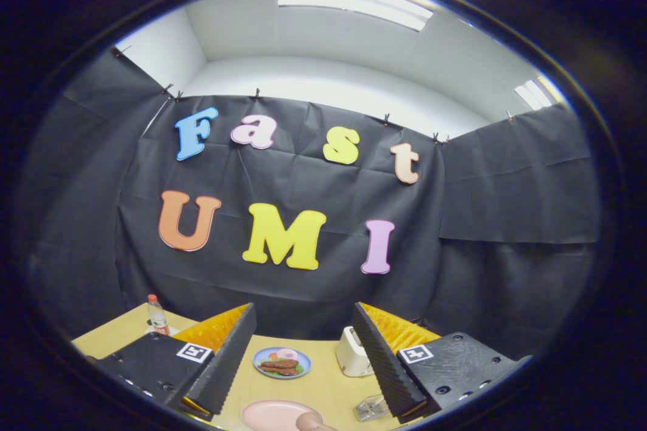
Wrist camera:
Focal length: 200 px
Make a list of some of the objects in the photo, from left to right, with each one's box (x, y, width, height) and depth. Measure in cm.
- orange letter: [158, 191, 63, 60]; 76.7 cm
- blue letter: [175, 107, 44, 54]; 82.0 cm
- pink letter: [231, 115, 46, 34]; 88.2 cm
- yellow letter: [242, 203, 85, 67]; 84.5 cm
- blue plate: [252, 347, 59, 32]; 51.0 cm
- yellow letter: [323, 126, 37, 38]; 93.8 cm
- white toaster: [336, 326, 37, 51]; 45.5 cm
- pink letter: [361, 220, 34, 54]; 90.2 cm
- orange letter: [391, 143, 28, 41]; 97.0 cm

